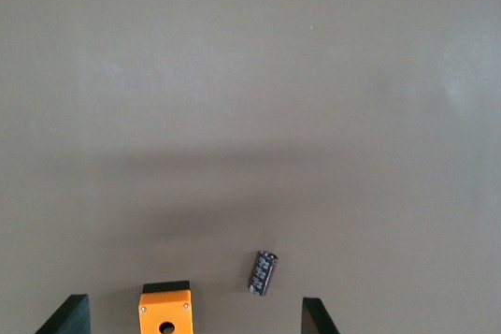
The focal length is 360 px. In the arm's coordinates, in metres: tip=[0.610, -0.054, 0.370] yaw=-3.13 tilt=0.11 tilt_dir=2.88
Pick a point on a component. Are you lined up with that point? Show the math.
Component: pixel (263, 272)
Going straight down, the gripper lands at: (186, 179)
Error right in the image ≈ 0.110 m
Error up in the image ≈ -0.143 m
Image right, in the arm's axes = (cos(yaw), sin(yaw)) = (cos(-3.13), sin(-3.13)) = (-1.000, -0.012)
Image up, in the arm's axes = (-sin(yaw), cos(yaw)) = (0.012, -1.000)
Move = error right × image right + error up × image up = 0.110 × (-1.000, -0.012) + (-0.143) × (0.012, -1.000) = (-0.112, 0.142) m
Goal = tip + move = (0.610, -0.054) + (-0.112, 0.142) = (0.498, 0.088) m
Distance to move = √((-0.112)² + 0.142²) = 0.181 m
Lined up (within 0.02 m)? 0.181 ≥ 0.02, so no
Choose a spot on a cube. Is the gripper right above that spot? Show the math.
Cube: pixel (166, 320)
Going straight down, the gripper lands at: (186, 179)
Error right in the image ≈ -0.033 m
Error up in the image ≈ -0.189 m
Image right, in the arm's axes = (cos(yaw), sin(yaw)) = (cos(-3.13), sin(-3.13)) = (-1.000, -0.012)
Image up, in the arm's axes = (-sin(yaw), cos(yaw)) = (0.012, -1.000)
Move = error right × image right + error up × image up = -0.033 × (-1.000, -0.012) + (-0.189) × (0.012, -1.000) = (0.031, 0.189) m
Goal = tip + move = (0.610, -0.054) + (0.031, 0.189) = (0.641, 0.135) m
Distance to move = √(0.031² + 0.189²) = 0.192 m
Lined up (within 0.02 m)? 0.192 ≥ 0.02, so no
